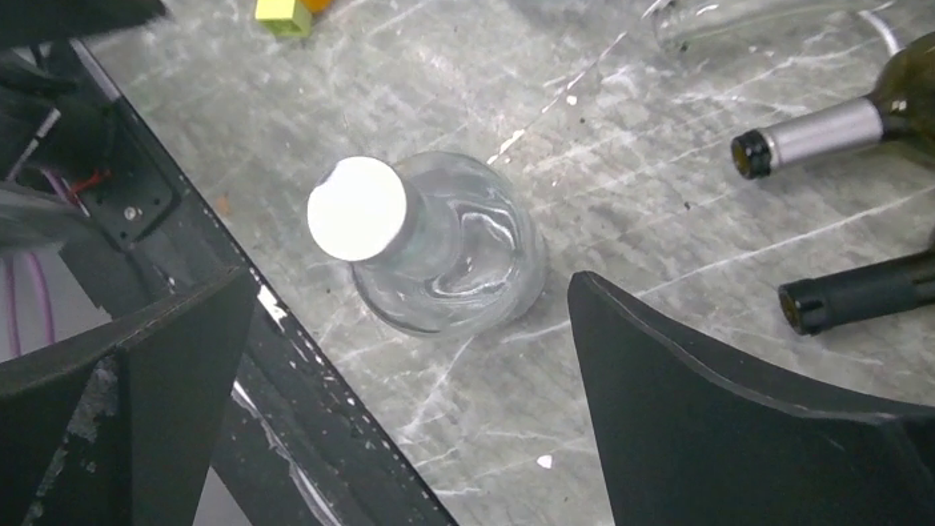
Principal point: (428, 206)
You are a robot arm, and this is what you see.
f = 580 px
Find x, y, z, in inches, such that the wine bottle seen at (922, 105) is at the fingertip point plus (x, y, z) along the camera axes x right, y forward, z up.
[10.5, 6.0, 2.8]
